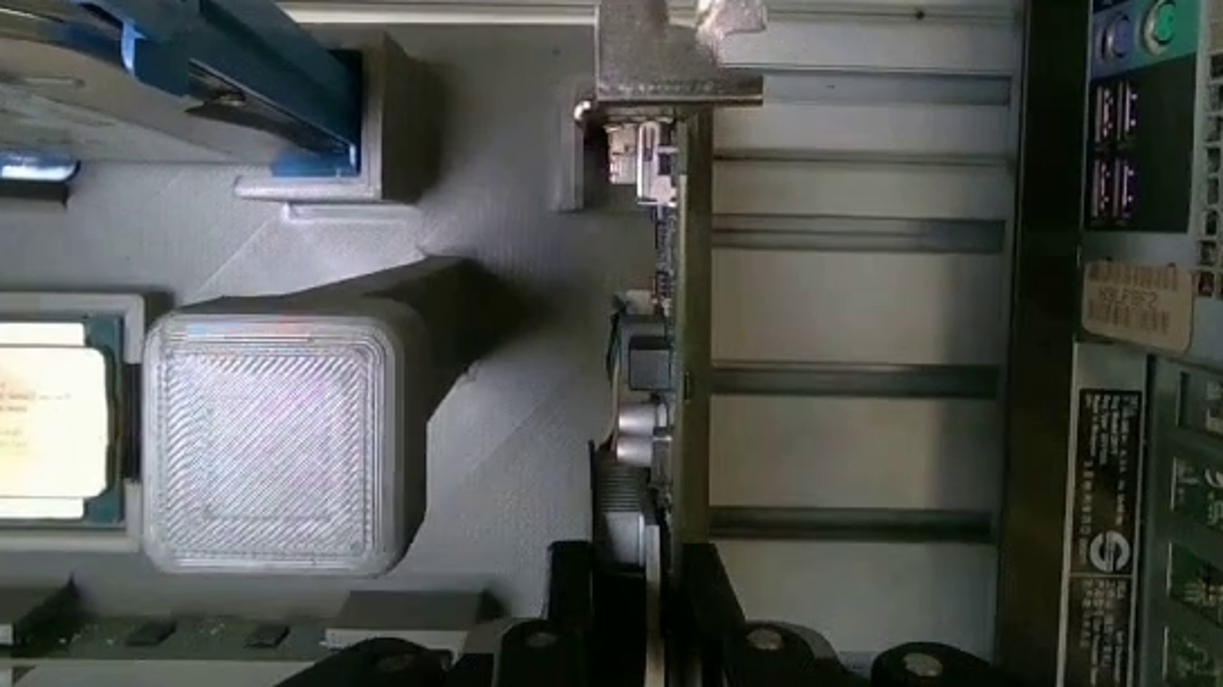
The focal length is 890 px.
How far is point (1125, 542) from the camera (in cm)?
21.6
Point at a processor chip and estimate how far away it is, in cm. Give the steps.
Pixel: (23, 432)
Endpoints: (24, 346), (24, 497)
Span in pixels = 497 - 346 = 151 px
True span: about 3.7 cm
Distance from the camera = focal length * true span / span in pixels = 890 * 3.7 / 151 = 21.8 cm
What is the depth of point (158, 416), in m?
0.09
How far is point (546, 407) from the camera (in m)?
0.23
